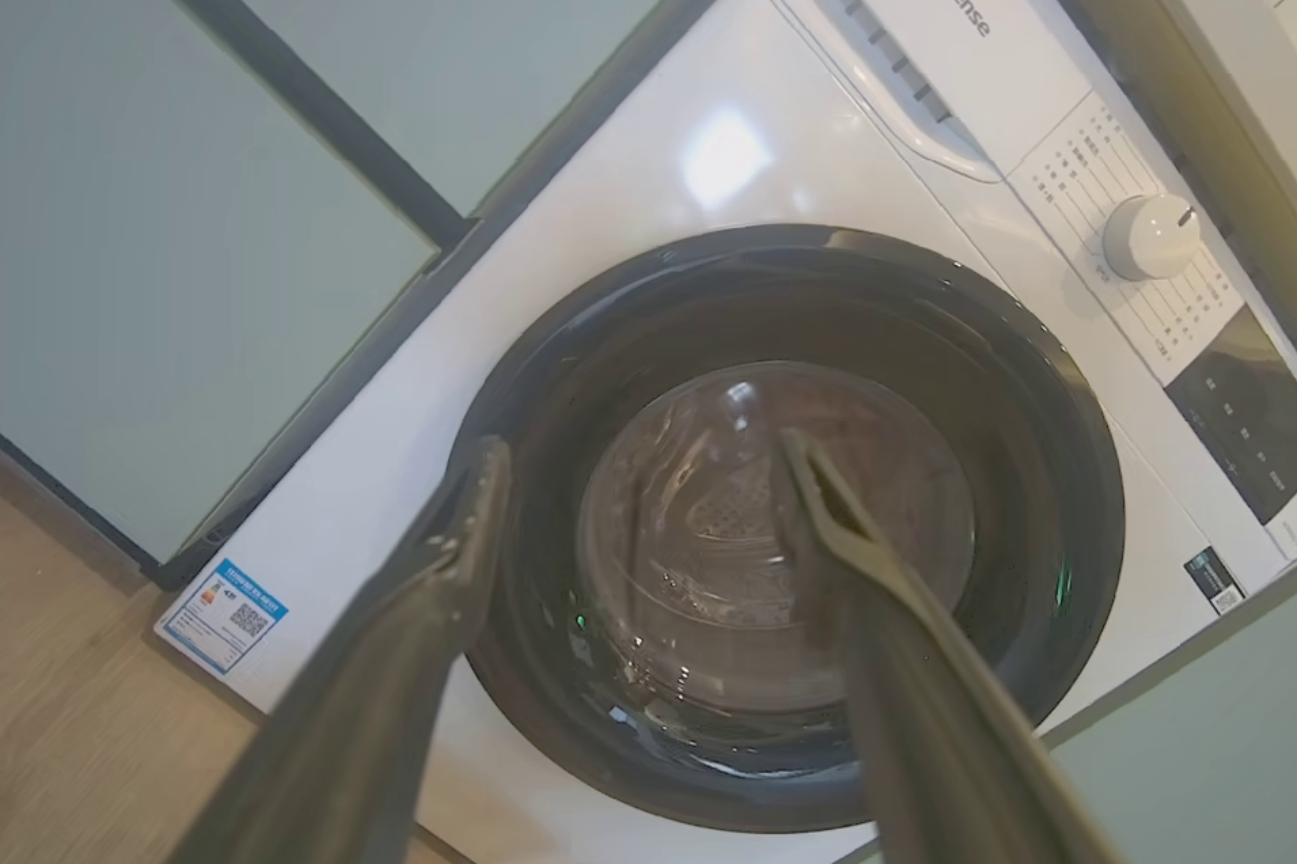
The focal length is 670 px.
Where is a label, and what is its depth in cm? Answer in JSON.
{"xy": [227, 614], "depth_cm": 55.0}
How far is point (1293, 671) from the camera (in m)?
0.541
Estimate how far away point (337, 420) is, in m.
0.487
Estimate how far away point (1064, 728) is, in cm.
56.3
